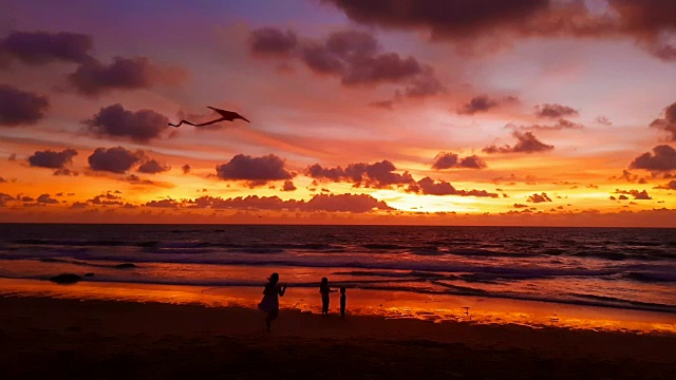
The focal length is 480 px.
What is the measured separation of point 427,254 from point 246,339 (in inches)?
1770

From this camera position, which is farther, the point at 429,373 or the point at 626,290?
the point at 626,290

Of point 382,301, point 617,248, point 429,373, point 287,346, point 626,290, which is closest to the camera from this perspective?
point 429,373

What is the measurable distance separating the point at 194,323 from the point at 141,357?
15.2ft

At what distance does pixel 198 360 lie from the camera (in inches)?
406

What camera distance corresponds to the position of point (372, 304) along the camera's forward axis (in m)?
19.8

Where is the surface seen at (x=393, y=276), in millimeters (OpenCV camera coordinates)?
(3644, 5657, 31828)

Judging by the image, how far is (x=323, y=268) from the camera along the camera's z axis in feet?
123

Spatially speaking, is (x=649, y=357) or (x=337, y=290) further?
(x=337, y=290)

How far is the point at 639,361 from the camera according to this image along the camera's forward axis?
1159cm

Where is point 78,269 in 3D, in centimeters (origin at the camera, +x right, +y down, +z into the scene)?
(-1770, 544, 3306)

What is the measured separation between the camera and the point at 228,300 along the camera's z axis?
2033cm

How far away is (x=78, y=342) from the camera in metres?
11.8

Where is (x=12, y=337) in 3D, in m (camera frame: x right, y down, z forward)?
(-8.19, 3.70, 12.17)

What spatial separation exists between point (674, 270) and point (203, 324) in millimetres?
37374

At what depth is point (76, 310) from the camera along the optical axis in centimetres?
1688

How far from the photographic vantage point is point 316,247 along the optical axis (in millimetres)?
66875

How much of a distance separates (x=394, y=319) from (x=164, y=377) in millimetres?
8963

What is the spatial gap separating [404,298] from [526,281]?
11852mm

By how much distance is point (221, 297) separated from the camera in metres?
21.3

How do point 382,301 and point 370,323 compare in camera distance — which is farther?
point 382,301

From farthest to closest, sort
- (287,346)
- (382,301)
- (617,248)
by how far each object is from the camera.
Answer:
1. (617,248)
2. (382,301)
3. (287,346)

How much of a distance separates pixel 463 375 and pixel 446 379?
555 mm
